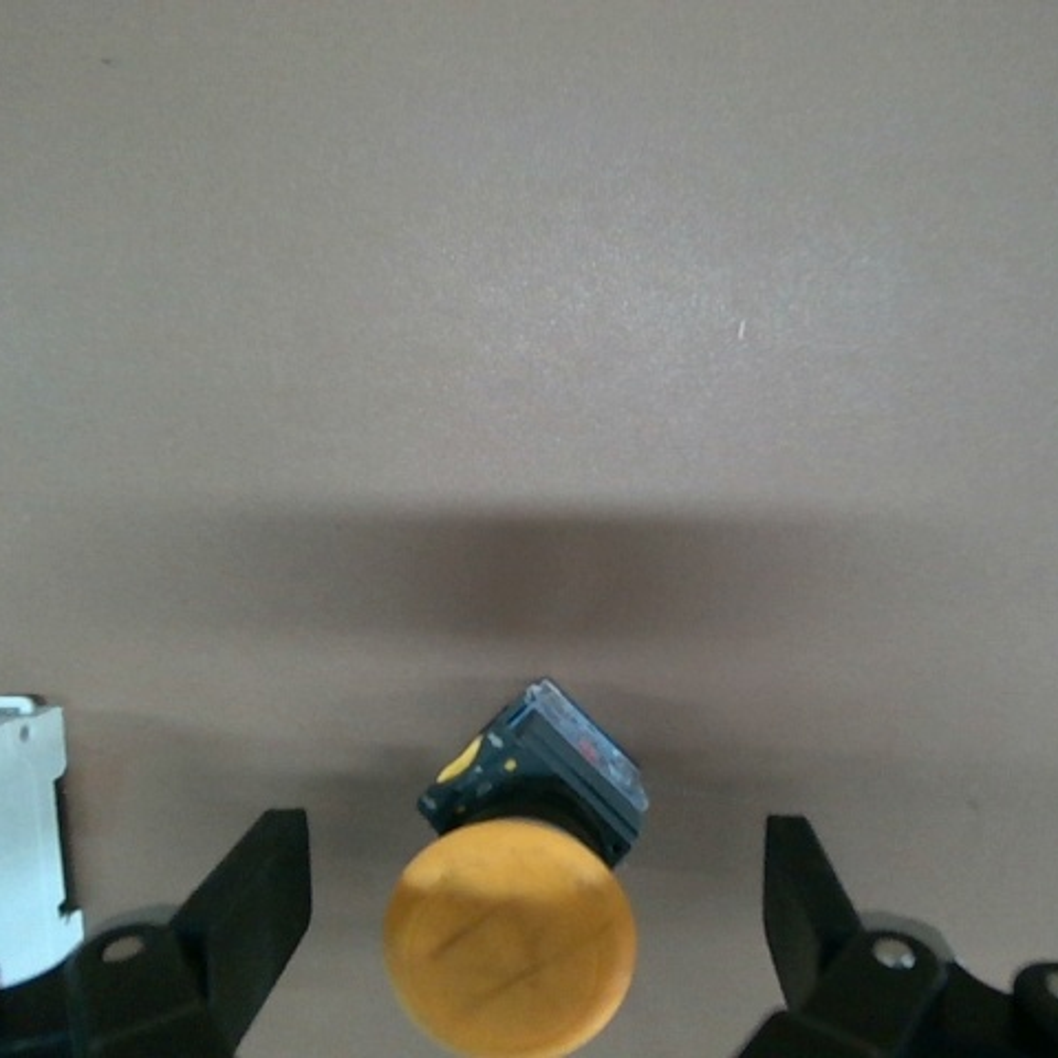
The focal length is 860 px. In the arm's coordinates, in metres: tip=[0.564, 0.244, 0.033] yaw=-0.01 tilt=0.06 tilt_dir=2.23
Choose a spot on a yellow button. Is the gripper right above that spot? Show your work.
Yellow button: pixel (512, 929)
Where the gripper would land: (544, 842)
Gap right in the image: about -0.001 m
Gap up in the image: about 0.003 m
Image right, in the arm's axes = (cos(yaw), sin(yaw)) = (cos(-0.01), sin(-0.01)) = (1.000, -0.010)
Image up, in the arm's axes = (-sin(yaw), cos(yaw)) = (0.010, 1.000)
Move = gap right * image right + gap up * image up = -0.001 * (1.000, -0.010) + 0.003 * (0.010, 1.000) = (-0.001, 0.003) m
Target = tip + move = (0.564, 0.244) + (-0.001, 0.003) = (0.563, 0.247) m
Distance to move = sqrt((-0.001)^2 + 0.003^2) = 0.003 m
Lined up (within 0.02 m)? 0.003 < 0.02, so yes
